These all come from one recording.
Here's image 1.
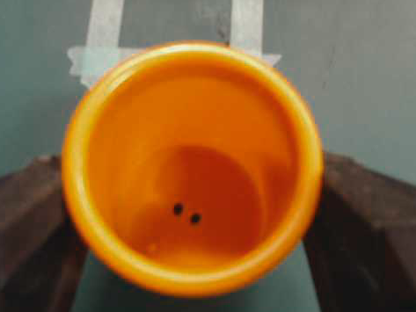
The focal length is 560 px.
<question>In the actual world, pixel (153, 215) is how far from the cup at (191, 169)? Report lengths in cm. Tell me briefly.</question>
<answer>Close to 1.7 cm.</answer>
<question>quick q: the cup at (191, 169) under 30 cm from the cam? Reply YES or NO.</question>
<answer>YES</answer>
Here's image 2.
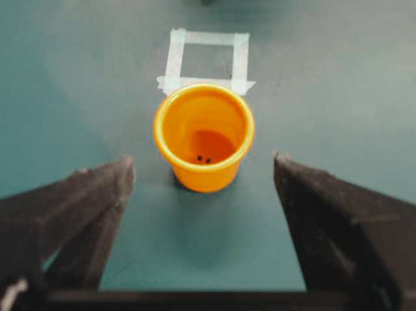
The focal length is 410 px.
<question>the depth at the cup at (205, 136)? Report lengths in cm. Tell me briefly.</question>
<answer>Approximately 29.5 cm.</answer>
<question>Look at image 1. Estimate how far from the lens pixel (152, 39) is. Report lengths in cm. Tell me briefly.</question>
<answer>Around 20.1 cm.</answer>
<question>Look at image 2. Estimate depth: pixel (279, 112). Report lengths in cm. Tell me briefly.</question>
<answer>Roughly 30.7 cm.</answer>
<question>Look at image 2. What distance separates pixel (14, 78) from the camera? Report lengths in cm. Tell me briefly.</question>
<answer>Roughly 32.5 cm.</answer>
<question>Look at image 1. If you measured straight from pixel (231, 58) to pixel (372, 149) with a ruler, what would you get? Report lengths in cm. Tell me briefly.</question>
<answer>~7.6 cm</answer>
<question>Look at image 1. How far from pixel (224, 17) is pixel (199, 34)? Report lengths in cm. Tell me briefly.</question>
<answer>Looks like 1.2 cm.</answer>
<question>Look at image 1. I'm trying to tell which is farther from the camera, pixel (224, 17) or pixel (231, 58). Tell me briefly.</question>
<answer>Pixel (224, 17) is deeper.</answer>
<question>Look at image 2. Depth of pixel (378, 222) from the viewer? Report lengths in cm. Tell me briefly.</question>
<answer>Somewhere near 8.4 cm.</answer>
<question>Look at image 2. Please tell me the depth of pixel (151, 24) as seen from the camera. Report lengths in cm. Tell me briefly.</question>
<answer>Around 34.7 cm.</answer>
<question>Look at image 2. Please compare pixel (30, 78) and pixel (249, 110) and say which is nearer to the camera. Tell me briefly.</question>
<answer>Pixel (249, 110) sits closer.</answer>
